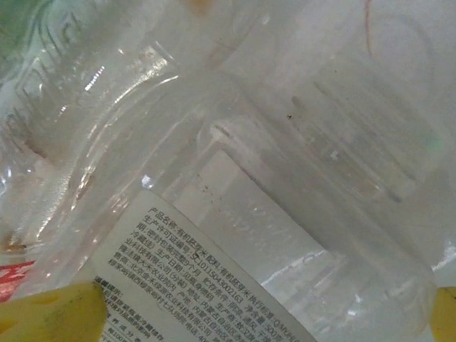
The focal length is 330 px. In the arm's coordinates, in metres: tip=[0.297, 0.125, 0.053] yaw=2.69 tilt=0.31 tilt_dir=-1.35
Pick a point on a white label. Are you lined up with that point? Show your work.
White label: at (204, 294)
Going straight down, the gripper lands at: (267, 302)
Error right in the picture ~ -0.015 m
Error up in the picture ~ 0.007 m
Picture right, in the arm's axes = (cos(yaw), sin(yaw)) = (cos(2.69), sin(2.69)) = (-0.900, 0.436)
Picture up, in the arm's axes = (-sin(yaw), cos(yaw)) = (-0.436, -0.900)
Move = error right * picture right + error up * picture up = -0.015 * (-0.900, 0.436) + 0.007 * (-0.436, -0.900) = (0.010, -0.013) m
New position = tip + move = (0.297, 0.125) + (0.010, -0.013) = (0.307, 0.112) m
Length of the move = sqrt(0.010**2 + (-0.013)**2) = 0.016 m
Lined up (within 0.02 m)? 0.016 < 0.02, so yes
